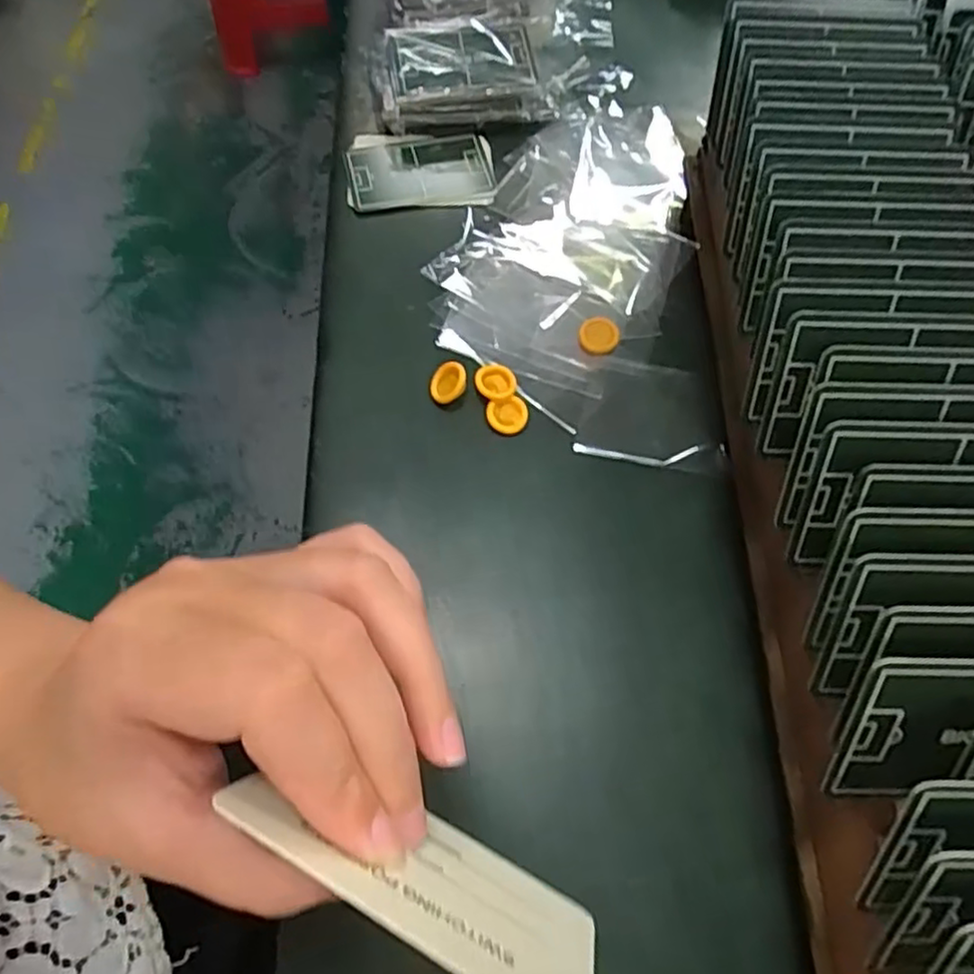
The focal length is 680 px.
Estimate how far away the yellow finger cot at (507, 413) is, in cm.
33.0
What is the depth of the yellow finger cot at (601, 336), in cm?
35.1
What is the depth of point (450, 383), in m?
0.33
